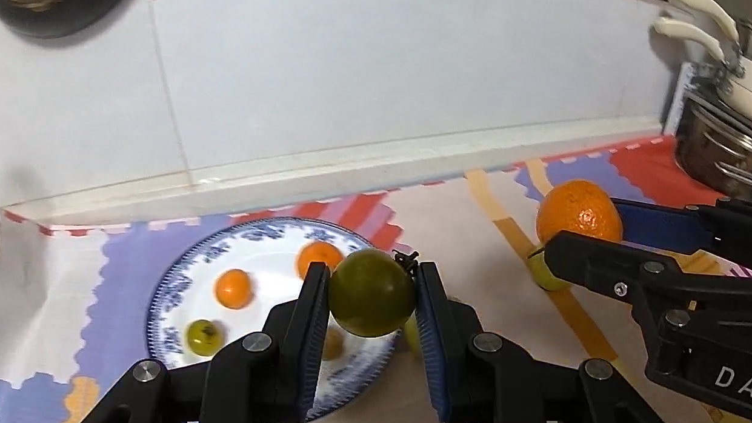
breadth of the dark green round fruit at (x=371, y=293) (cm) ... 3
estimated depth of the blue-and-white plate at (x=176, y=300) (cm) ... 28
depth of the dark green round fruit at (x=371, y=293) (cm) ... 10
